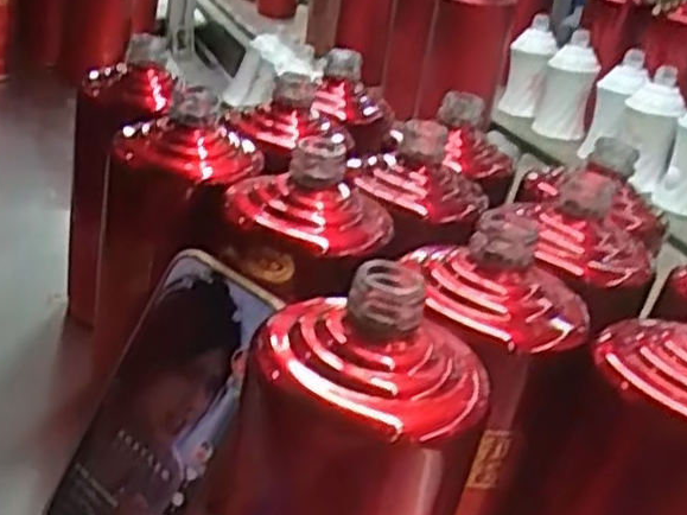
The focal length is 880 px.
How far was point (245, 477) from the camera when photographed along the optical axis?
34.6 centimetres

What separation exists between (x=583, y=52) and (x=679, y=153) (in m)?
0.164

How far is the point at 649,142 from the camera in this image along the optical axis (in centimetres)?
81.6

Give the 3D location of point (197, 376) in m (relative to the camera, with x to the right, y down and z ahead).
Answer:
(-0.065, 0.053, 0.386)

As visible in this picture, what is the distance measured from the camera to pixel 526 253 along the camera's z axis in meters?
0.364

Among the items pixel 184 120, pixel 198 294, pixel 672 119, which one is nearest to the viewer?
pixel 198 294

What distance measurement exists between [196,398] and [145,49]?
0.247 meters

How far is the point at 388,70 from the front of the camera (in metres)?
1.061

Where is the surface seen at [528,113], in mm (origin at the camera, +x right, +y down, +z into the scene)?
(199, -158, 992)

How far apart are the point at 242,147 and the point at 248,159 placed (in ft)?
0.061

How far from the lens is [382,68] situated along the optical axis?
1.083 m

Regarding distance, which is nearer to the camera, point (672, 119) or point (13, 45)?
point (672, 119)

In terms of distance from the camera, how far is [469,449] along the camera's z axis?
30.8cm

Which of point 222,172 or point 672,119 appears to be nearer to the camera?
point 222,172

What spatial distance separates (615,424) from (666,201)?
0.510m

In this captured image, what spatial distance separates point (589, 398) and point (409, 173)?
15.7 centimetres

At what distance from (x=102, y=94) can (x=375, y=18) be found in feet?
2.022

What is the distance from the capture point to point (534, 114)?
0.971m

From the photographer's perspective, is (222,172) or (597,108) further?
(597,108)

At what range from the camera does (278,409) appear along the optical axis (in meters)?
0.313

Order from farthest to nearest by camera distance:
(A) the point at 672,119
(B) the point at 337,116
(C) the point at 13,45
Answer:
(C) the point at 13,45 > (A) the point at 672,119 > (B) the point at 337,116

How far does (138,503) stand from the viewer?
1.275 feet

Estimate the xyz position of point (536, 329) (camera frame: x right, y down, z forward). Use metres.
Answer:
(0.074, 0.028, 0.357)
